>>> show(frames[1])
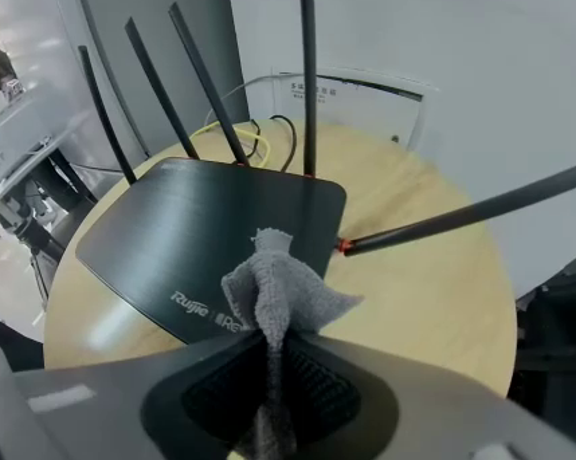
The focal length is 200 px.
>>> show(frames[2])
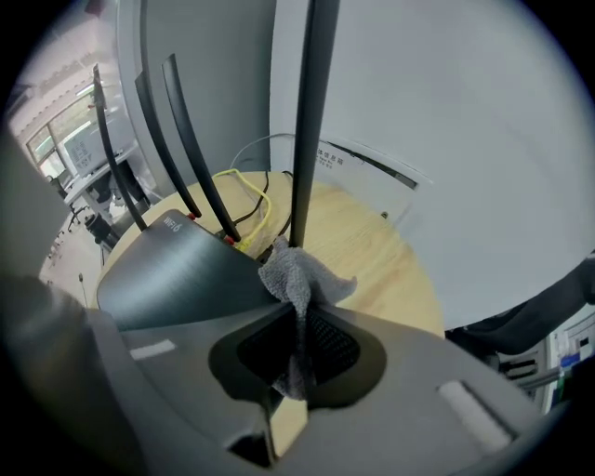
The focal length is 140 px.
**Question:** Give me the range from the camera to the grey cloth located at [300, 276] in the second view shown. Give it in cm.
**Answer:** It's about 10.3cm away.

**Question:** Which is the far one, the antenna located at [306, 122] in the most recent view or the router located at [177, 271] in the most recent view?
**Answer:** the router

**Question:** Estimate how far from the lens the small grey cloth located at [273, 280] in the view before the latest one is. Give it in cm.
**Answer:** It's about 10.7cm away.

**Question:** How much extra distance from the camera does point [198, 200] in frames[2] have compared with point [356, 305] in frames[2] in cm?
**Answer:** Point [198, 200] in frames[2] is farther by 9.5cm.

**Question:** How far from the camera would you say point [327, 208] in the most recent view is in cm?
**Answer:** It's 26.1cm away.

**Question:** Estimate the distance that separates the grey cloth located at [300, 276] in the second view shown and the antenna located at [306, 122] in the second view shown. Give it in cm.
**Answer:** That's roughly 9.6cm.

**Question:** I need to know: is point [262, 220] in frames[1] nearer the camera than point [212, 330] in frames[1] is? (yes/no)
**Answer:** No.

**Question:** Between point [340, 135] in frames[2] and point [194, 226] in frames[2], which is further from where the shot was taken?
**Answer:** Looks like point [340, 135] in frames[2].

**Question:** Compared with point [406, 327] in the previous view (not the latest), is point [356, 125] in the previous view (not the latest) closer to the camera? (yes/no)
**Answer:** No.

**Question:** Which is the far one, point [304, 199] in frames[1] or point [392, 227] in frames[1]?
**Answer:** That's point [392, 227] in frames[1].

